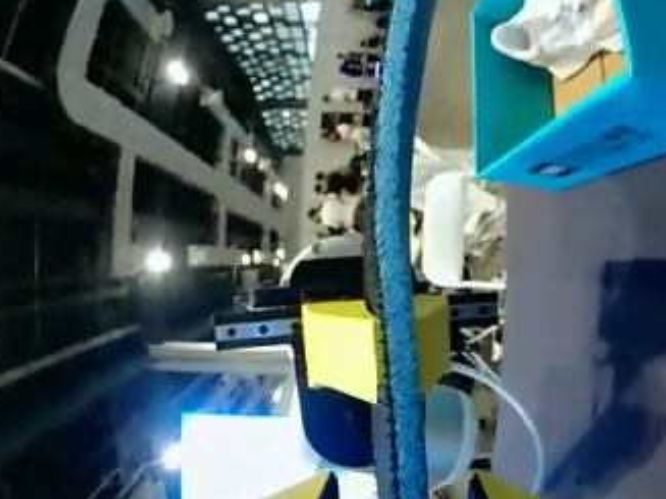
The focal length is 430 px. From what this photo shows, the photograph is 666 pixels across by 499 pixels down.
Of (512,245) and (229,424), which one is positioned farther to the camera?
(229,424)

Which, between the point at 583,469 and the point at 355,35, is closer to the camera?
the point at 583,469

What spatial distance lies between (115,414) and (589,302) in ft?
21.124

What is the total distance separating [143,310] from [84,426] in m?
2.041

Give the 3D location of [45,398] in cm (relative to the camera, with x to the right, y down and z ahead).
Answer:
(-365.9, 160.6, 422.3)

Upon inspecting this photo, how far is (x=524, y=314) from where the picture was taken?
0.709 meters

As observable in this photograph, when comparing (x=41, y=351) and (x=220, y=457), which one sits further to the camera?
(x=41, y=351)

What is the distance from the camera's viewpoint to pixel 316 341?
126mm

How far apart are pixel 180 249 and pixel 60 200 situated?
8.716ft

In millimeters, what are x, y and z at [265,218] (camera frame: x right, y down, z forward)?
(-1243, -578, 7861)

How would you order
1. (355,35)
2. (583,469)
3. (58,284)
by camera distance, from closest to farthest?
(583,469)
(58,284)
(355,35)

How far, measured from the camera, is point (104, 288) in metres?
5.514

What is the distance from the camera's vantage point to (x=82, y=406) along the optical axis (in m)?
4.803

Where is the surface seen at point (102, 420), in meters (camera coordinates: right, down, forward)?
(-3.365, 2.214, 5.103)

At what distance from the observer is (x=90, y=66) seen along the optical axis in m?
4.875

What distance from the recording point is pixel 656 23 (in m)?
0.229

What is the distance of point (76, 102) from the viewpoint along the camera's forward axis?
4.758 metres

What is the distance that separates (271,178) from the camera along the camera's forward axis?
309.75 inches

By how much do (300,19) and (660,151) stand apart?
7713 mm

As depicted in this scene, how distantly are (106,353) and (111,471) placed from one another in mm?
1693

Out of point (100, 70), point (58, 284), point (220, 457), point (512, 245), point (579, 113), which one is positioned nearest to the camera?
point (579, 113)

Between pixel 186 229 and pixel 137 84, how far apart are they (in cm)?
266.6

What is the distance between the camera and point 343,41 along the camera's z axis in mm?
6748
